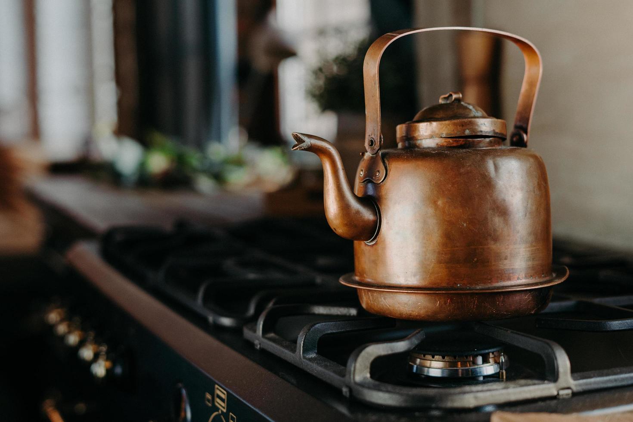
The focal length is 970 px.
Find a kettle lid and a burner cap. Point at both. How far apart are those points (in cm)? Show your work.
Kettle lid: pixel (452, 126), depth ≈ 85.9 cm
Burner cap: pixel (457, 356), depth ≈ 82.2 cm
Gap across the image ≈ 19.7 cm
Depth gap = 85.9 - 82.2 = 3.7 cm
Straight-line distance = sqrt(gap across the image^2 + depth gap^2) = sqrt(19.7^2 + 3.7^2) = 20.0 cm
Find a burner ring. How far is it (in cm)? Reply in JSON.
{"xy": [457, 364], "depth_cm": 81.7}
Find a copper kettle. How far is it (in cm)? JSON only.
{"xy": [444, 207], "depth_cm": 83.2}
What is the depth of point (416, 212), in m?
0.839
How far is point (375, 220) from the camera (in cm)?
86.5
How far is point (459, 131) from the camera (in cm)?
85.9
